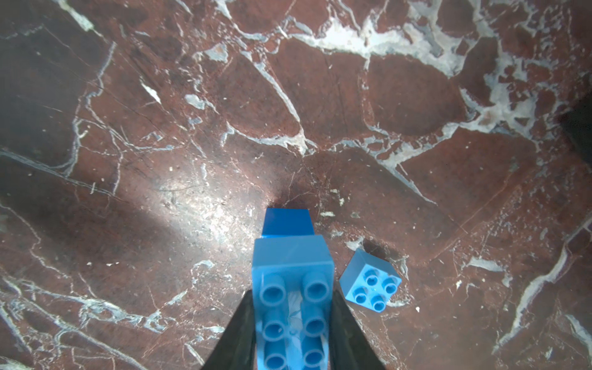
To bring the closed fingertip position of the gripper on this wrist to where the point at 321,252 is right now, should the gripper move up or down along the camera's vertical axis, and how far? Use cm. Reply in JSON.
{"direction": "up", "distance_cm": 2.4}

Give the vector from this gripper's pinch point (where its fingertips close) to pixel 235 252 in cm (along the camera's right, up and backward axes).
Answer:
(-4.5, -0.2, -7.1)

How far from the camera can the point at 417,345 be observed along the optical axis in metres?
0.20

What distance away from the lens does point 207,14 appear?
0.12 metres

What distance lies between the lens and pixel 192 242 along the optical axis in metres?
0.16

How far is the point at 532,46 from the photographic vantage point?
0.14 metres

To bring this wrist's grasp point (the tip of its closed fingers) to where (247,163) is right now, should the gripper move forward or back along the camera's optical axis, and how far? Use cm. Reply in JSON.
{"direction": "forward", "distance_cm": 5.3}

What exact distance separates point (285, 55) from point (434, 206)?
151mm

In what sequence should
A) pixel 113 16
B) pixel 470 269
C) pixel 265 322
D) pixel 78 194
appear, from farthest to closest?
1. pixel 470 269
2. pixel 78 194
3. pixel 113 16
4. pixel 265 322

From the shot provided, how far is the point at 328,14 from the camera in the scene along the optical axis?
0.13m

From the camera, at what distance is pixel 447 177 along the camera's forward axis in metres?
0.16

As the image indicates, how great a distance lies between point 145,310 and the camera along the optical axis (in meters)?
0.18

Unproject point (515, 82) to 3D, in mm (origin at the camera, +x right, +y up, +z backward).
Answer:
(152, 62, -140)

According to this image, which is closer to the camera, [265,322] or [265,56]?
[265,322]

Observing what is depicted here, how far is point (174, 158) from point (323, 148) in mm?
105

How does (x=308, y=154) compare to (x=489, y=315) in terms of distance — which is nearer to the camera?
(x=308, y=154)

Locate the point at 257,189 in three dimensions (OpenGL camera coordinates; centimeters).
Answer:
(-2.5, -0.5, -15.3)

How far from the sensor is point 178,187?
0.15 m

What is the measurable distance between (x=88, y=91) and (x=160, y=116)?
0.148ft

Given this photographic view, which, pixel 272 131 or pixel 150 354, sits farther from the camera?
pixel 150 354

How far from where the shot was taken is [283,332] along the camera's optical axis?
0.262 feet

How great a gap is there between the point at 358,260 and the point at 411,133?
97 mm

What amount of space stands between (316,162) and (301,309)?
0.300 feet

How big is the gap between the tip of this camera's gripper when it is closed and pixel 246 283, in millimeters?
92

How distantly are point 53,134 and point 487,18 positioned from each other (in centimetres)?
29.0

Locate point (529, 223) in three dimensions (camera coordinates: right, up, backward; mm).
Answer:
(194, -31, -168)

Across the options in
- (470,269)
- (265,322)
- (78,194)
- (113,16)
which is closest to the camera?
(265,322)
